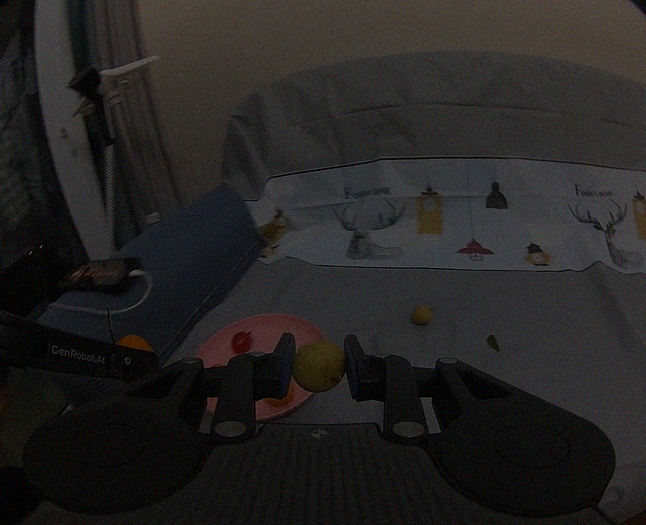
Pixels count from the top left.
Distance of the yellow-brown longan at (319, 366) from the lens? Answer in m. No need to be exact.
Around 0.12 m.
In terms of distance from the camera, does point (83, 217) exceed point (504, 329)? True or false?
true
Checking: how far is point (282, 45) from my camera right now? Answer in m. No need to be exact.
Around 0.73 m.
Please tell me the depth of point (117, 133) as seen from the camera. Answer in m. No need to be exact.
Somewhere near 0.69 m.
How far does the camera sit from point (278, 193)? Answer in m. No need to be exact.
I'd estimate 0.74 m.
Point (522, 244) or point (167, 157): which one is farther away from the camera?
Point (167, 157), it's more distant.
